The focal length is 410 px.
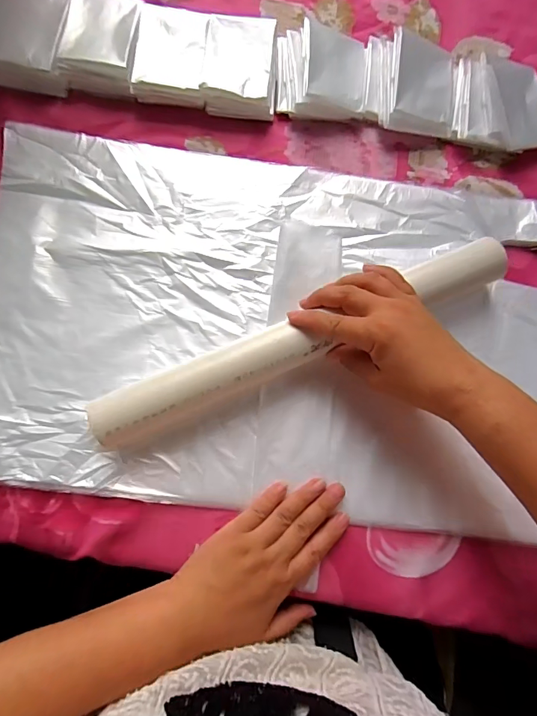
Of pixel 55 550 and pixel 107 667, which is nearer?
pixel 107 667

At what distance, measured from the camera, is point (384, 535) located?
33.8cm

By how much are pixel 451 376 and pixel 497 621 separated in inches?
8.73

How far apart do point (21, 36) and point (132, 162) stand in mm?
141

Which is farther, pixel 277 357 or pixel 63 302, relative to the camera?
pixel 63 302

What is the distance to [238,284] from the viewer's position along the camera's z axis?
369mm

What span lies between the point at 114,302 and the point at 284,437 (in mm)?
187

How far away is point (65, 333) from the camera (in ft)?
1.157

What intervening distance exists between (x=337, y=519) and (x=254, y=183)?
0.305m

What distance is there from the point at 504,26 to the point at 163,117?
37.1cm

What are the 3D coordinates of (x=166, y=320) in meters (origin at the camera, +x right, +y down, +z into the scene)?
(-0.088, -0.033, 0.358)

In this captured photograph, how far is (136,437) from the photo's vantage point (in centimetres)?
31.7

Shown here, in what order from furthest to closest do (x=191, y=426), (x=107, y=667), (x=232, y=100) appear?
(x=232, y=100)
(x=191, y=426)
(x=107, y=667)

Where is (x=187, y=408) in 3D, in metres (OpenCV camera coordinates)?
(-0.063, 0.039, 0.320)

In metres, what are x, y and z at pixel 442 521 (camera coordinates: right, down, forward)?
(0.145, 0.136, 0.339)

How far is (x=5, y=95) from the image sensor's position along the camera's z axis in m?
0.393

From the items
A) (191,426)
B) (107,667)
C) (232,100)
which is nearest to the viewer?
(107,667)

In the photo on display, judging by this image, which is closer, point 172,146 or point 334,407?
point 334,407

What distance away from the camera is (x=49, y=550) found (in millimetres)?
333

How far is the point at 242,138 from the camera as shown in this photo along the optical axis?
15.74 inches

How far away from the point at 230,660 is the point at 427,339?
253 millimetres

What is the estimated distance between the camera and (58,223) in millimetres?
367

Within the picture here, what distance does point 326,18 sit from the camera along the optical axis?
42.5 cm
